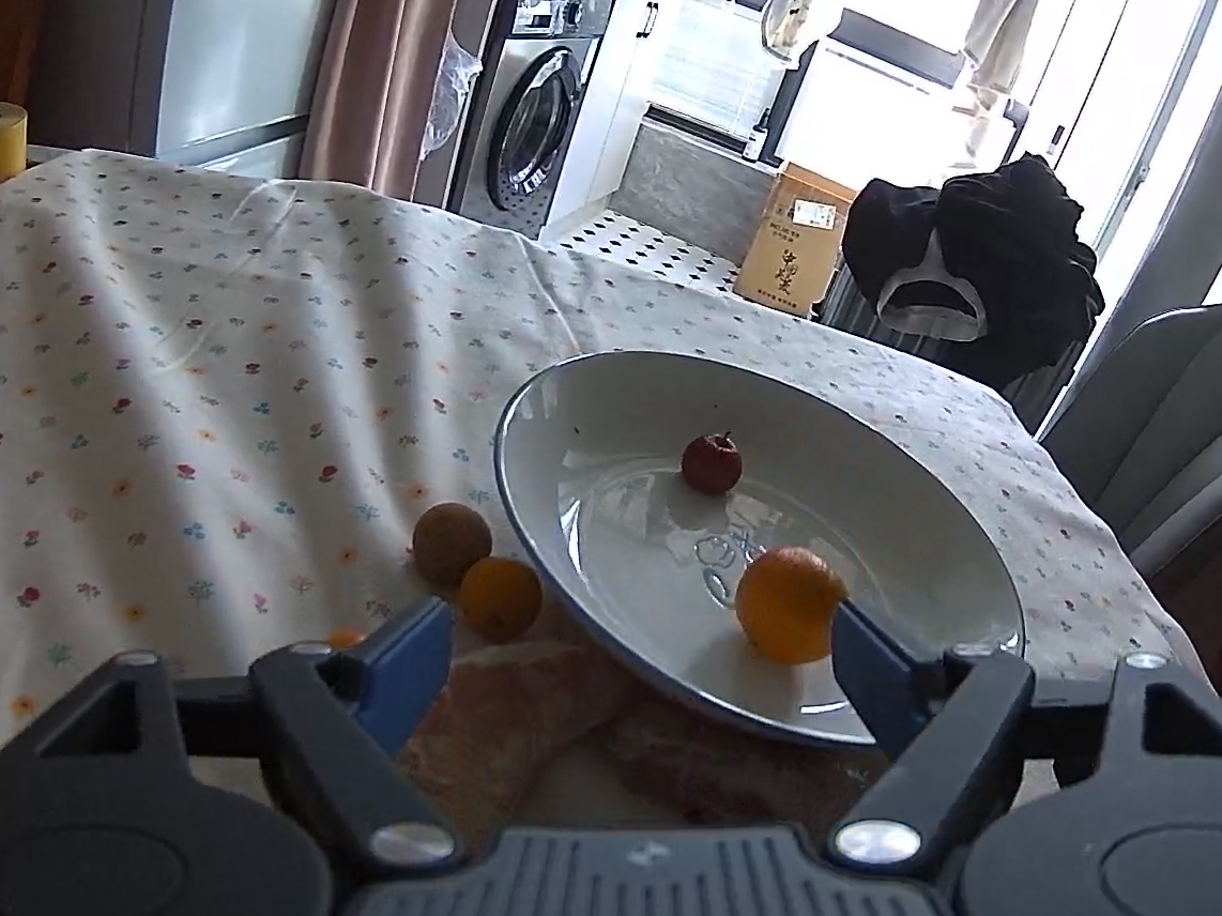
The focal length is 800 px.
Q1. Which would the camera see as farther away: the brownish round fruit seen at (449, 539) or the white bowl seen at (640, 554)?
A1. The white bowl, I'd say.

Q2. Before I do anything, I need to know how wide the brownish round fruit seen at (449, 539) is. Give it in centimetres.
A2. Best guess: 2.7 cm.

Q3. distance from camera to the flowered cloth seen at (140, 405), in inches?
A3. Somewhere near 9.8 in.

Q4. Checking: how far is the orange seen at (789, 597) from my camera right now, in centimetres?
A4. It's 25.3 cm away.

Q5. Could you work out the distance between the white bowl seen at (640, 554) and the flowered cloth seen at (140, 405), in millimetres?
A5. Roughly 193 mm in a straight line.

